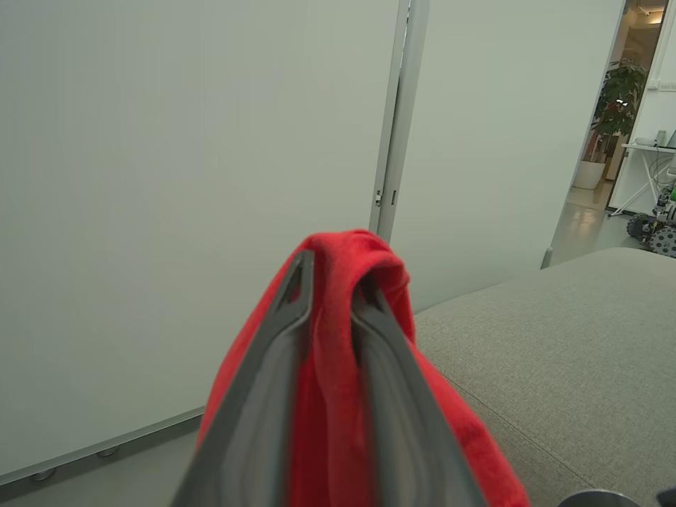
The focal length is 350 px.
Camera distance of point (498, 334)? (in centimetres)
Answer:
around 53.2 cm
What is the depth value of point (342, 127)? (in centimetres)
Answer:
around 65.2 cm
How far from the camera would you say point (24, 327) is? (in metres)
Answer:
around 0.449 m
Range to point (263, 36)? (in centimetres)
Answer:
around 50.1 cm
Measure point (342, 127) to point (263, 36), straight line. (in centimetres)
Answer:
around 21.3 cm
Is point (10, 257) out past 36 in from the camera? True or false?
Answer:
false
